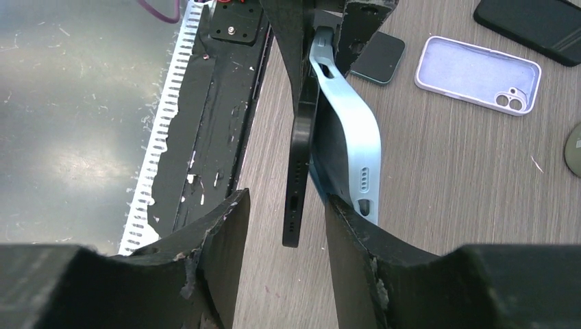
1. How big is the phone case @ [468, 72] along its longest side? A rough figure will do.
155 millimeters
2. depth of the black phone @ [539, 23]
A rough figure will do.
391 millimeters
